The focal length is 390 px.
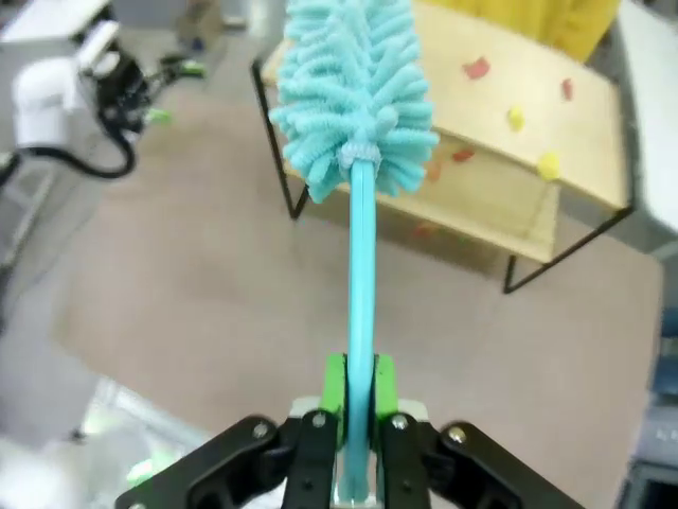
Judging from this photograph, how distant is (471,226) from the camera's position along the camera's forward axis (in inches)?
20.22

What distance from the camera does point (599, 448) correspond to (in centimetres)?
51.6

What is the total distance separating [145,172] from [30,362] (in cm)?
134.6

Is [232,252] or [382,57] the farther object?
[232,252]

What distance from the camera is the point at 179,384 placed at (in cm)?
64.9

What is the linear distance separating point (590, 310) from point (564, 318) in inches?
2.38

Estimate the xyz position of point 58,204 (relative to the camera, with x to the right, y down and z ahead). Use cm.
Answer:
(-138.6, -30.8, 163.8)

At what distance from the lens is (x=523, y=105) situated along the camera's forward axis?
314 mm

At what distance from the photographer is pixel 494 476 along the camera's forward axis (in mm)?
87

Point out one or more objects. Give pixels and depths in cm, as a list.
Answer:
- teal duster [356,101]: 15.2 cm

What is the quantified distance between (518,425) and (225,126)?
830 mm

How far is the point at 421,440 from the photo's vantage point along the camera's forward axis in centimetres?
10.5

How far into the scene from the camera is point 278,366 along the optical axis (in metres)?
0.627

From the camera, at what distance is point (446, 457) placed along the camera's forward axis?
0.101 m

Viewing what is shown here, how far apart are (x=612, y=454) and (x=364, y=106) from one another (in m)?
0.740

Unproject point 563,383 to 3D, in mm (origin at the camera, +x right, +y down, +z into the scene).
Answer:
(405, 206, 564)

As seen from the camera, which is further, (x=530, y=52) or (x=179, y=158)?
(x=179, y=158)

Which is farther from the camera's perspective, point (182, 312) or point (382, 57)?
point (182, 312)
